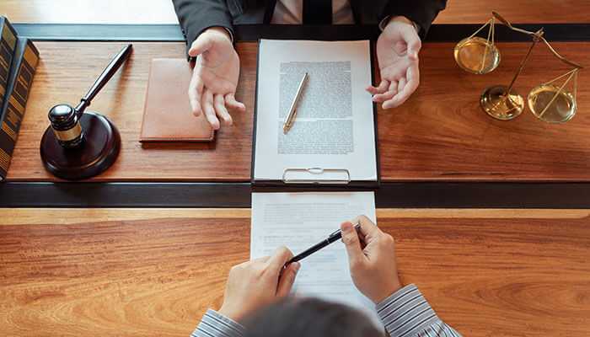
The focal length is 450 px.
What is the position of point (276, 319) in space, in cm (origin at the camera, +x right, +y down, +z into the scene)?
(-2, 16, 48)

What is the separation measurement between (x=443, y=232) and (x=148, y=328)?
22.3 inches

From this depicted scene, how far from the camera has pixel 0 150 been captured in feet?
2.88

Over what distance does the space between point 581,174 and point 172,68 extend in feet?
2.91

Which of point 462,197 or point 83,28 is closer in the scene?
point 462,197

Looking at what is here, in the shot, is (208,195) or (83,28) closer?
(208,195)

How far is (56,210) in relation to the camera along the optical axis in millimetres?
876

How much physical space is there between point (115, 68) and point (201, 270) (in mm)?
488

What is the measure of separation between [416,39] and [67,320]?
0.86 m

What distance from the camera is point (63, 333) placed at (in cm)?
78

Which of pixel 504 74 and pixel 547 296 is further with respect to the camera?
pixel 504 74

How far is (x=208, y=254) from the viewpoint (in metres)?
0.84

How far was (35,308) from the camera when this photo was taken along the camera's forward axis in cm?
79

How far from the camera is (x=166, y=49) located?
1036mm

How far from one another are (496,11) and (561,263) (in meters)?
0.68

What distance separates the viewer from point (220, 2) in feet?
3.51

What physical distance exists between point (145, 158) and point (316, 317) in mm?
566

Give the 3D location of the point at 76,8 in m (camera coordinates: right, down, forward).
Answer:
(-0.57, -0.42, 1.17)

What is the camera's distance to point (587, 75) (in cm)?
100

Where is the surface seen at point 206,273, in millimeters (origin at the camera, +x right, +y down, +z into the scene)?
(-162, 193, 822)

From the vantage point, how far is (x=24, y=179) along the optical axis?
35.3 inches
